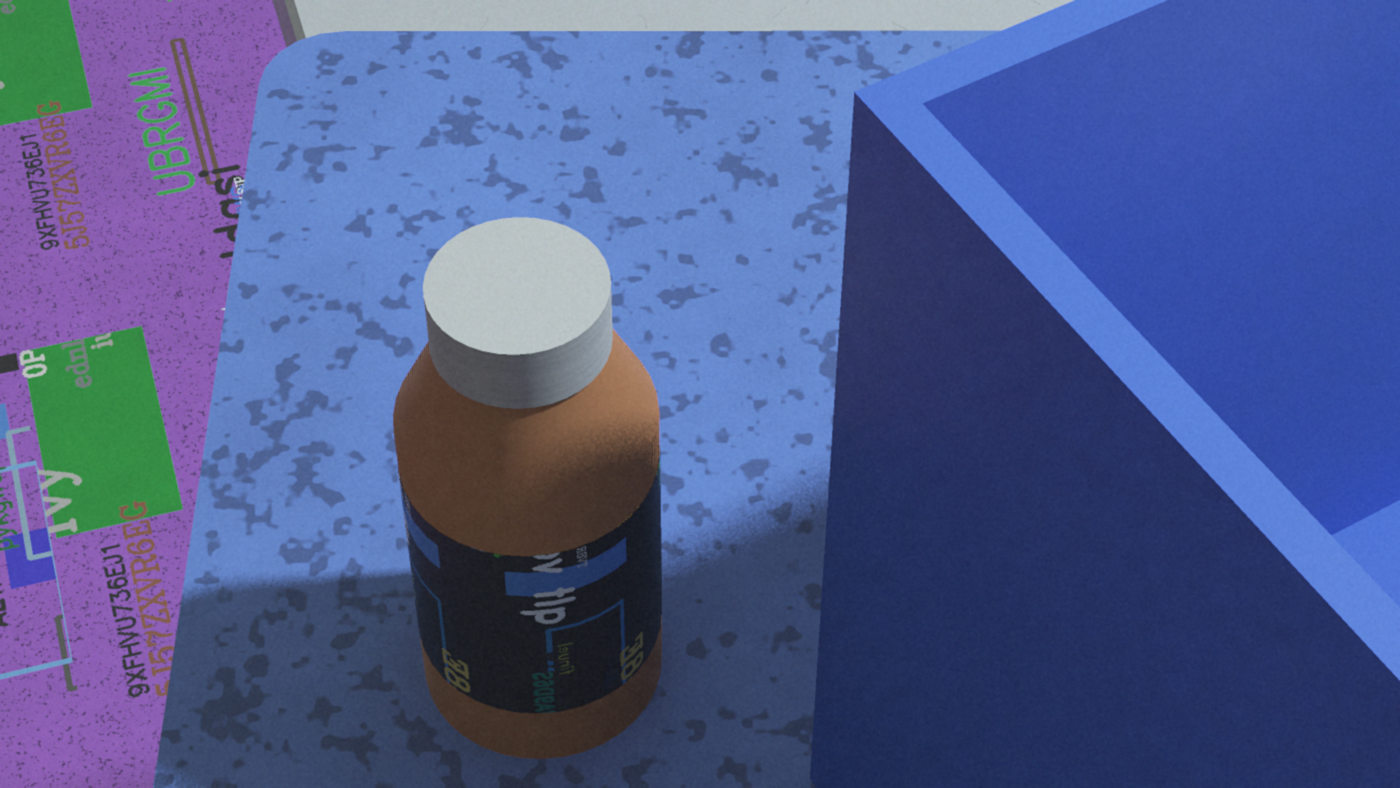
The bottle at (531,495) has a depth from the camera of 17.0 inches.
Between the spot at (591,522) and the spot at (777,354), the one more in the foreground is the spot at (591,522).
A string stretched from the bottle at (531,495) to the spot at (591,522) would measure 0.5 inches.
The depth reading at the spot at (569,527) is 17.2 inches.
